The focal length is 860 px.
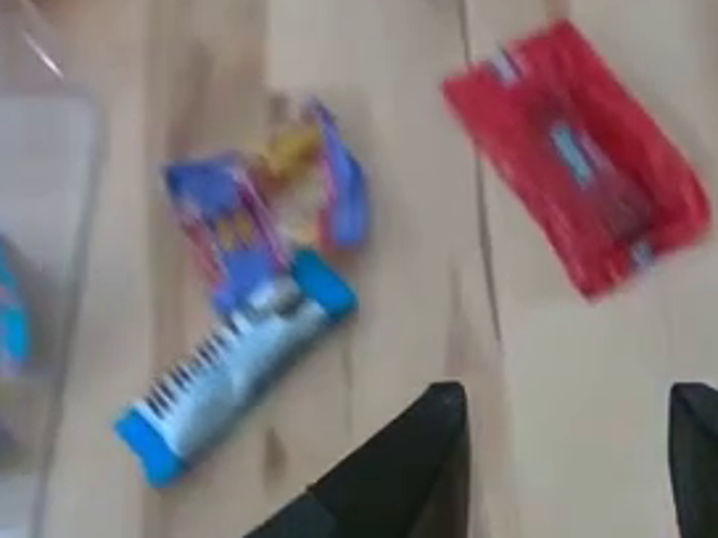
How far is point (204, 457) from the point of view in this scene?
31.5 centimetres

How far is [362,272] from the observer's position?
0.326m

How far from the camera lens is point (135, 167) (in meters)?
0.375

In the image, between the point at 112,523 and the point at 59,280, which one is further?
the point at 59,280

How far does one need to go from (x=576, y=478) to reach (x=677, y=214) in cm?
10.1

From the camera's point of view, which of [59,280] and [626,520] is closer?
[626,520]

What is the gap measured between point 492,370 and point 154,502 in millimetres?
127

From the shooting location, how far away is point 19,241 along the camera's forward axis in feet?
1.233

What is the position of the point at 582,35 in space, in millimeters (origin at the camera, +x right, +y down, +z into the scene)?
(91, -95, 339)

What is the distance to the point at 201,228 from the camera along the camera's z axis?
0.344 metres

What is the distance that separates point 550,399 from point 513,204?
0.077 metres

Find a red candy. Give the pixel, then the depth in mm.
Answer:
[579,183], 310 mm

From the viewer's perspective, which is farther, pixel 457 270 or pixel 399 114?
pixel 399 114

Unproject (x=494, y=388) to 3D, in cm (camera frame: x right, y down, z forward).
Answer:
(4.8, 4.2, 29.5)

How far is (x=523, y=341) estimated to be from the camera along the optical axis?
0.980 ft

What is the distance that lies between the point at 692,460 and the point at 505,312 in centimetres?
21.6

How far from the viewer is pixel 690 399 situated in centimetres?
9.5

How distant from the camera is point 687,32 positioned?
1.081 feet
